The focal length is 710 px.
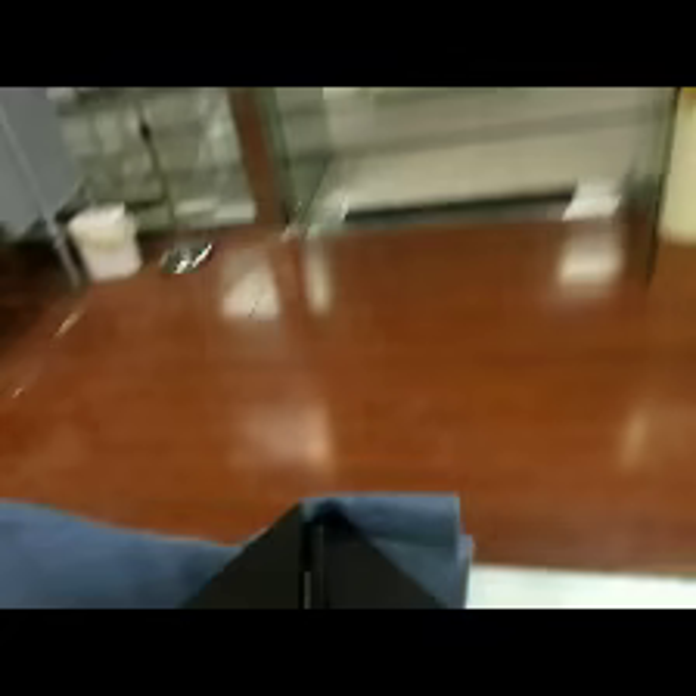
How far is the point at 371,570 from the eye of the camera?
0.148 meters
